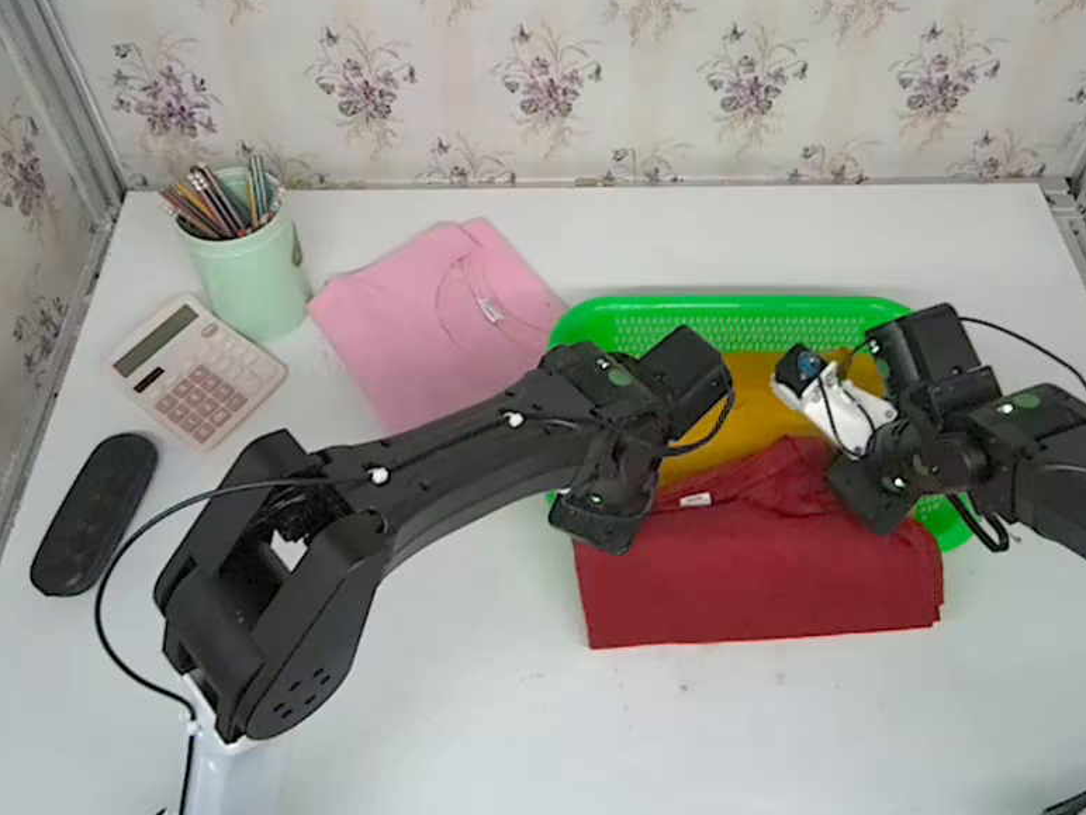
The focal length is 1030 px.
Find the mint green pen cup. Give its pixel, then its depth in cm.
(255, 283), 104.6 cm
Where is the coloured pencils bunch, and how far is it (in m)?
(204, 206), 1.025 m
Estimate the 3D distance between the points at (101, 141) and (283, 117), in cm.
21.5
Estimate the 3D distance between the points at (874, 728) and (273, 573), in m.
0.555
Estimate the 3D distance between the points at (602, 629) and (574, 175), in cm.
59.2
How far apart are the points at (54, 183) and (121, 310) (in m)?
0.189
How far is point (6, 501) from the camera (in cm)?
102.3
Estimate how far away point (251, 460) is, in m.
0.508
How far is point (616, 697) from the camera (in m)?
0.858
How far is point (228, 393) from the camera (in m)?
1.031
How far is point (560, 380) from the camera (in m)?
0.638
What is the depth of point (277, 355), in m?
1.078
